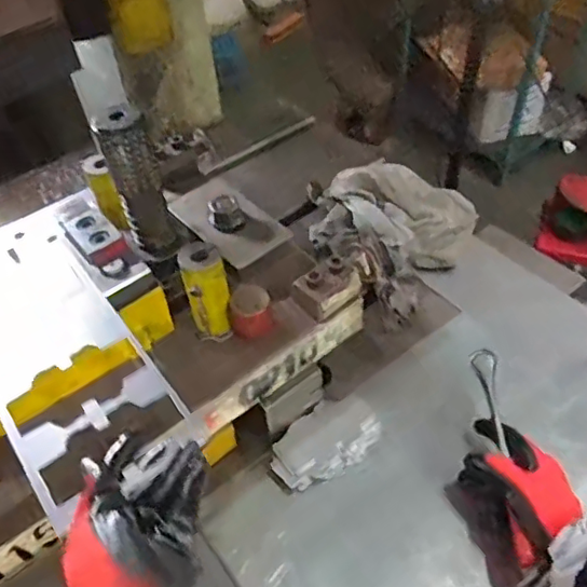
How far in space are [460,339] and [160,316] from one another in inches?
15.09

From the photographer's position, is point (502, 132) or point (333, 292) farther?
point (502, 132)

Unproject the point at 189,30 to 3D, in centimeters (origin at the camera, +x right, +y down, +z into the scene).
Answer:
(-17.3, -43.8, 102.1)

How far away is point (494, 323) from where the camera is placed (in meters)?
0.778

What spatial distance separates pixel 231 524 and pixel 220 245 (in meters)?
0.299

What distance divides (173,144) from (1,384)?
0.419 metres

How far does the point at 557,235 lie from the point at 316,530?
2.884 feet

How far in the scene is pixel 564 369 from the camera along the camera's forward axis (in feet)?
2.400

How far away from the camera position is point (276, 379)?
2.030 ft

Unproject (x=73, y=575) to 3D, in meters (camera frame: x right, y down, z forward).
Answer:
(-0.135, 0.173, 0.376)

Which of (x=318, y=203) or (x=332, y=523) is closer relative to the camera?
(x=332, y=523)

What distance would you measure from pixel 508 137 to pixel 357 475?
7.842 feet

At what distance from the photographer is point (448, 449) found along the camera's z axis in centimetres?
65.9

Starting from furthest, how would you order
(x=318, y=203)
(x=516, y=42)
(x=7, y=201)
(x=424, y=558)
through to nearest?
1. (x=516, y=42)
2. (x=7, y=201)
3. (x=318, y=203)
4. (x=424, y=558)

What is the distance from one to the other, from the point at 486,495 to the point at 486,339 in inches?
9.47

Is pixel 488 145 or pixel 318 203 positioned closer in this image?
pixel 318 203

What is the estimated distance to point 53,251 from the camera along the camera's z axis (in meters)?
0.607

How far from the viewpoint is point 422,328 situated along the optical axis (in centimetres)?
78.4

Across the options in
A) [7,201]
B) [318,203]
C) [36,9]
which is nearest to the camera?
[36,9]

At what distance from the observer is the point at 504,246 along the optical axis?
35.55 inches

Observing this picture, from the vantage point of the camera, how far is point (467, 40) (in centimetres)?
149.6

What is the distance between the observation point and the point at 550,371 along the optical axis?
0.732m

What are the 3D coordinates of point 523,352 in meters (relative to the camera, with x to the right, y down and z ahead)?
(0.281, 0.072, 0.746)
